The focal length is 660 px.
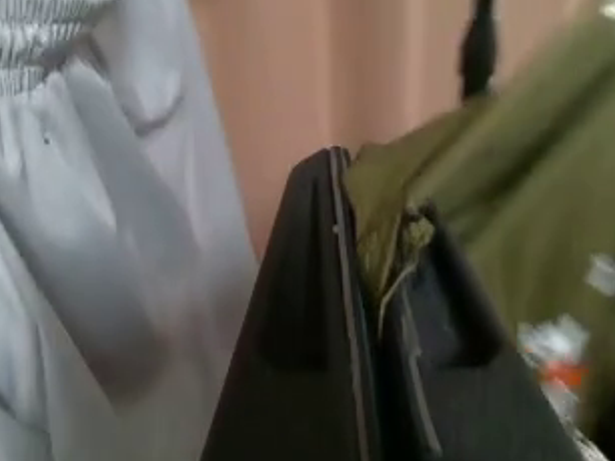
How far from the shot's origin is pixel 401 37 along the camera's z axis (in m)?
0.77

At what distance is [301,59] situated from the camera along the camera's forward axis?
706 millimetres

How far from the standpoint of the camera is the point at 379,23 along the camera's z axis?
2.433 ft

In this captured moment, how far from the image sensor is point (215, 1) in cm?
60.7

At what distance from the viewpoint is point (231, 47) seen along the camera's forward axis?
646mm

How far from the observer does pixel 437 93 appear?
2.849 feet

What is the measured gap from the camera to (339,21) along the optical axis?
70.5 cm

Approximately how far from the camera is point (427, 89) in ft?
2.80

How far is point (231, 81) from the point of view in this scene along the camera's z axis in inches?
26.38
